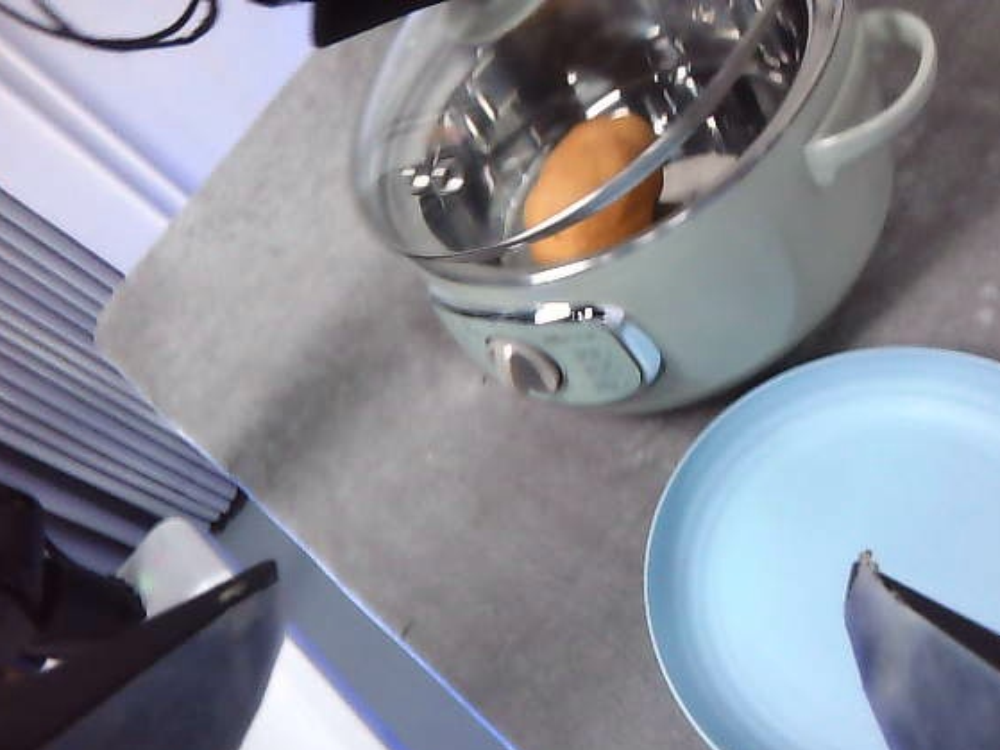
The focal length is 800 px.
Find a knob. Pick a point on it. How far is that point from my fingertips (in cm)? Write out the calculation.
Where the fingertips would meet: pixel (568, 582), depth ≈ 13.4 cm
Knob: pixel (525, 367), depth ≈ 37.9 cm
Forward = object depth - fingertip depth = 37.9 - 13.4 = 24.5 cm
Right of the fingertips ≈ -2.1 cm
Down from the fingertips ≈ -5.4 cm
Total distance = sqrt(forward^2 + right^2 + down^2) = sqrt(24.5^2 + (-2.1)^2 + (-5.4)^2) = 25.2 cm
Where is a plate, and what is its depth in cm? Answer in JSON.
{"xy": [938, 460], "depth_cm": 35.9}
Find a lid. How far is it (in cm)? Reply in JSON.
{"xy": [485, 85], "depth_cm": 44.2}
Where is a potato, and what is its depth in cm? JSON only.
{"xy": [600, 144], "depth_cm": 39.9}
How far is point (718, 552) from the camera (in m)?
0.384
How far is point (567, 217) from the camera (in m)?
0.351
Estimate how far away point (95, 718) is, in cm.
8.4
